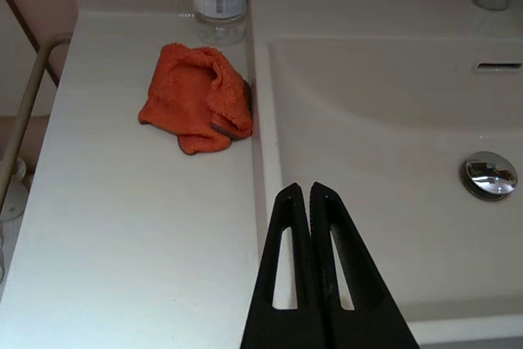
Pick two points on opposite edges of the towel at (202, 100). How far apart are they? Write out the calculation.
True size: about 10.6 cm
Opposite edges: (184, 152), (220, 52)
Size in pixels = sqrt((220 - 184)^2 + (152 - 52)^2) = 106 px
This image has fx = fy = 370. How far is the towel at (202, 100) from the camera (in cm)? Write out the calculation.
Depth = focal length * true size / size in pixels = 370 * 10.6 / 106 = 37.0 cm
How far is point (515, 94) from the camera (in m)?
0.475
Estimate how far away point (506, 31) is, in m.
0.440
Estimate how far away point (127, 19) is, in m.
0.497
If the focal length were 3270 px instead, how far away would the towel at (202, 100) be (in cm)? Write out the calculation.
Depth = focal length * true size / size in pixels = 3270 * 10.6 / 106 = 327.0 cm
